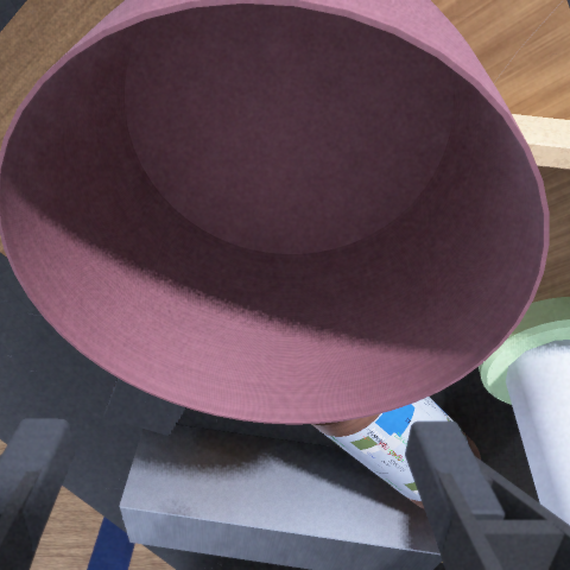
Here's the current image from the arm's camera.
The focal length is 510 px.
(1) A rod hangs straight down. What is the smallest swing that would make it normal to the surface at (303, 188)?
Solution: 0°
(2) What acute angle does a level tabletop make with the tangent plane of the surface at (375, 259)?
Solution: 82°
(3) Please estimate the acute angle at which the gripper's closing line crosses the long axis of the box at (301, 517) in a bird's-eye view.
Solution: 3°
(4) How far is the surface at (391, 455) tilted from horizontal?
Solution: 13°
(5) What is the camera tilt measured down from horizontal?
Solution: 46°
